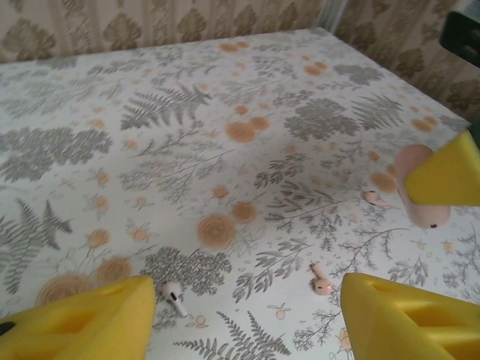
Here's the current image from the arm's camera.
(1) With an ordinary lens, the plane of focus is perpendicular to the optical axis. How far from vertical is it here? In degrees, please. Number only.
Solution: 47
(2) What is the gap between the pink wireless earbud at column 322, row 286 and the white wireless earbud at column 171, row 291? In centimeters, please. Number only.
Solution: 12.4
